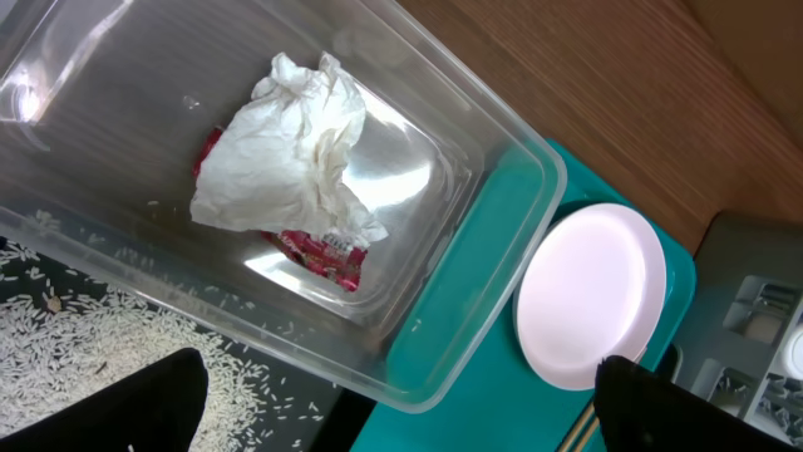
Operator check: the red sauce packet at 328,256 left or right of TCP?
left
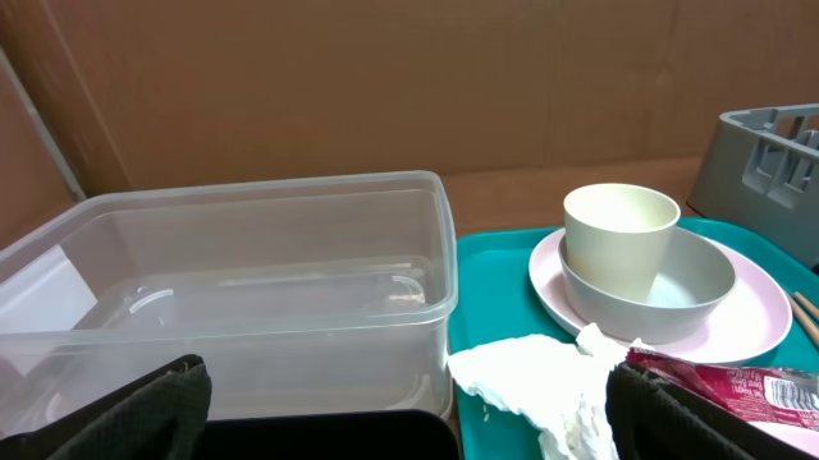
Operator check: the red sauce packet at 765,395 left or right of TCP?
right
